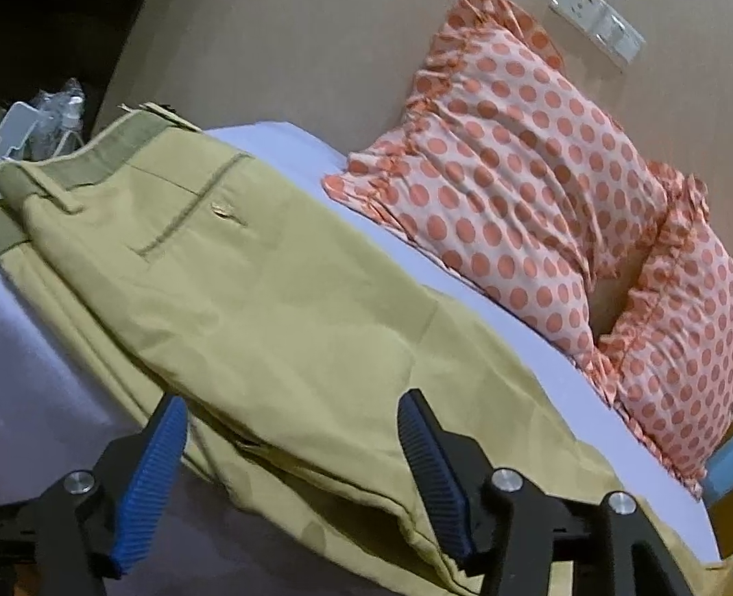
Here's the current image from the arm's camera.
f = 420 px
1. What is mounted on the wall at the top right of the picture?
A white electrical socket and switch panel.
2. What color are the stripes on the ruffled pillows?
The pillows have polka dots, not stripes.
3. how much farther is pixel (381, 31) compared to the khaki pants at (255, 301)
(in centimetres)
39.1 centimetres
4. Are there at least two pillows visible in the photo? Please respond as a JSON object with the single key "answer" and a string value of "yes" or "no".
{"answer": "yes"}
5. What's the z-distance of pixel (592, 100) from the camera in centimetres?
59.8 centimetres
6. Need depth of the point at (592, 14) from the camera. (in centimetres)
52.4 centimetres
